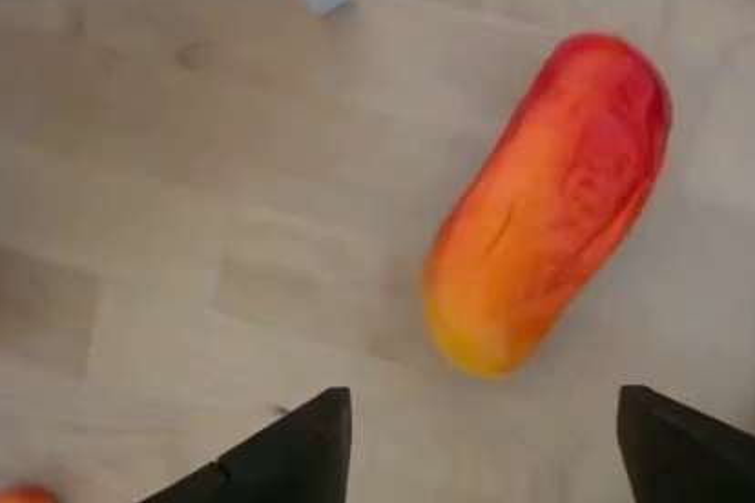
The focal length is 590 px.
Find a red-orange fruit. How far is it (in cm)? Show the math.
Position in the image: (548, 201)
Edges: (452, 361), (645, 55)
Span in pixels = √((645 − 452)² + (361 − 55)²) = 362 px
Physical span ≈ 11.6 cm
Distance = focal length × physical span / span in pixels = 590 × 11.6 / 362 = 18.9 cm
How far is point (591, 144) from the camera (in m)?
0.181
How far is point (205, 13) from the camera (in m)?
0.241
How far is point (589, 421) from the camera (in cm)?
23.7
